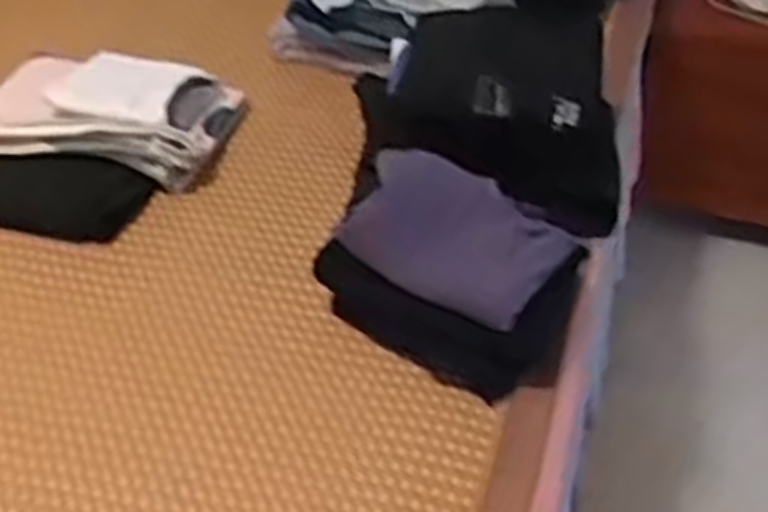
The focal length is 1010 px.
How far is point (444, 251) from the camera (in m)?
0.99
